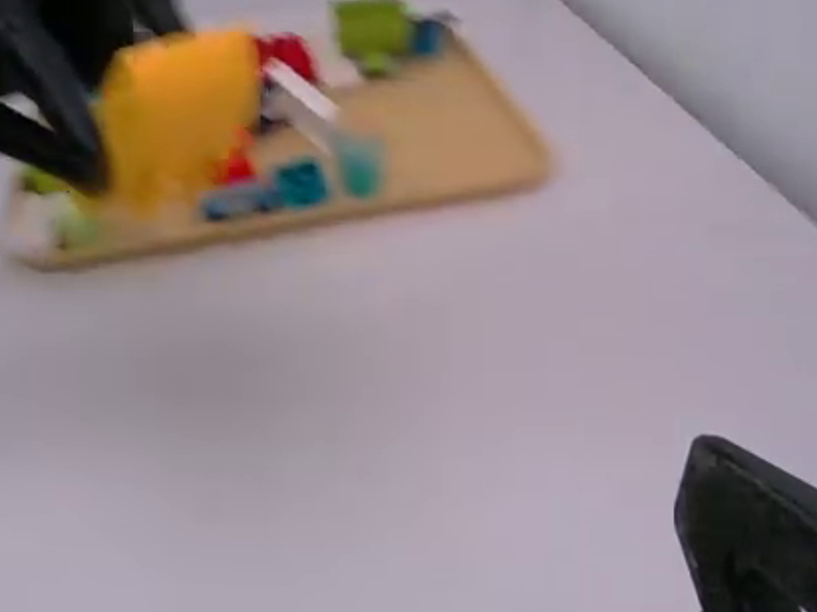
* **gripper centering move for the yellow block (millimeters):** left by 25, then up by 22
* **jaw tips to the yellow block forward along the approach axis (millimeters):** 87
